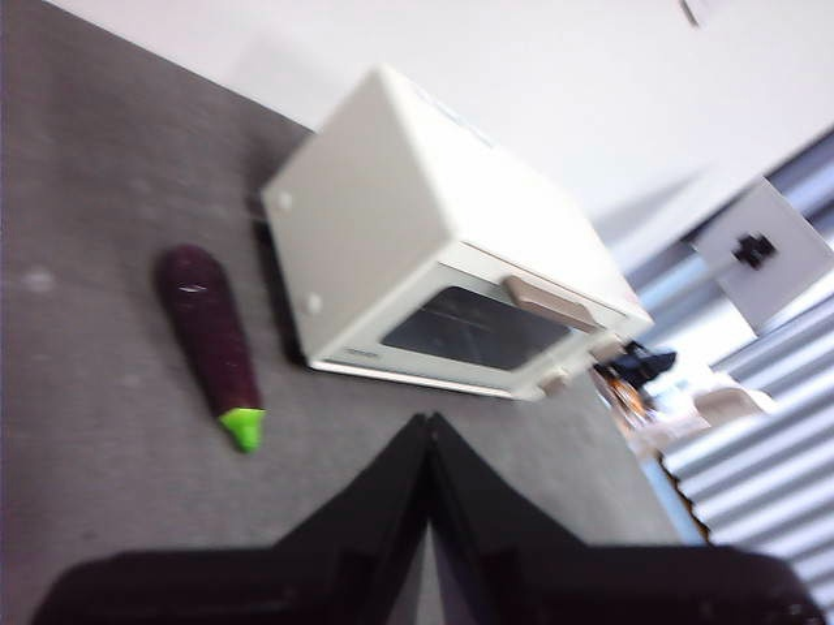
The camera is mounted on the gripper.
If you were aiming the camera, would you swing it left or right to put the eggplant dead centre?

Left.

Turning the image 90 degrees counterclockwise, in which half would the eggplant land, bottom or top?

Bottom.

